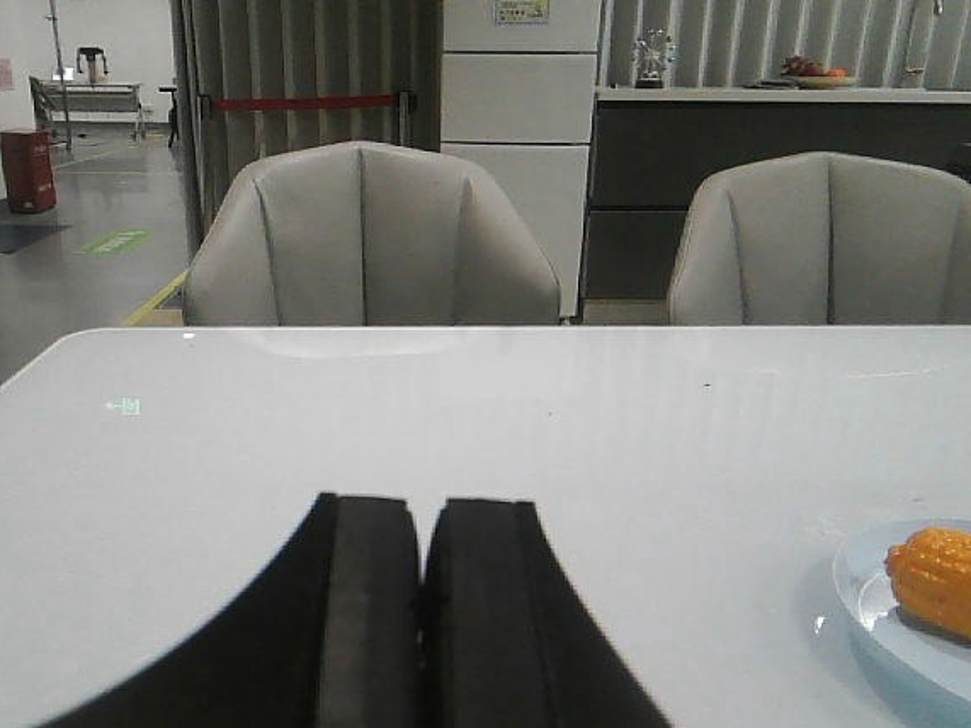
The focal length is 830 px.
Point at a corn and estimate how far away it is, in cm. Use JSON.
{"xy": [931, 565], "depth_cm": 40.9}
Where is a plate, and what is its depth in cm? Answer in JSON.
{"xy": [939, 659], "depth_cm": 39.8}
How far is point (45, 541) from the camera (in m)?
0.502
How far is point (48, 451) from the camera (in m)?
0.622
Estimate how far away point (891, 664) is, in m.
0.374
